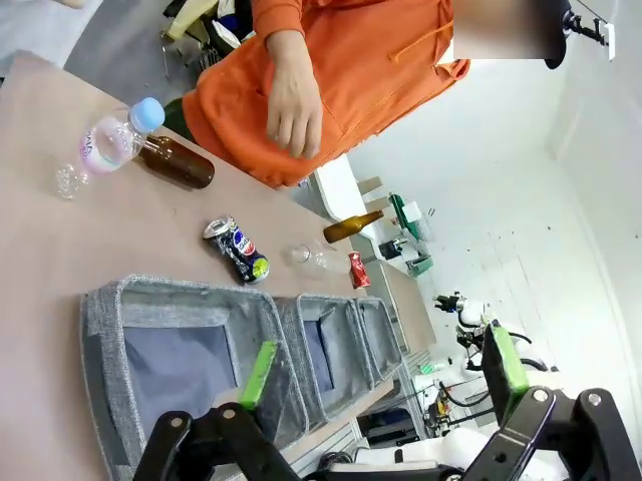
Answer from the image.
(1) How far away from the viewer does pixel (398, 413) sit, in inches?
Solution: 95 in
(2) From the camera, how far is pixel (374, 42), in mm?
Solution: 636 mm
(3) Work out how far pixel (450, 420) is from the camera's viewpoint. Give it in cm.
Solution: 215 cm
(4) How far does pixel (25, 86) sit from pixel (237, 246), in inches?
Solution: 16 in
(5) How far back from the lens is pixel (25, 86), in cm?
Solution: 32 cm
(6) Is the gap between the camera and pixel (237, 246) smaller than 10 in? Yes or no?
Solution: no
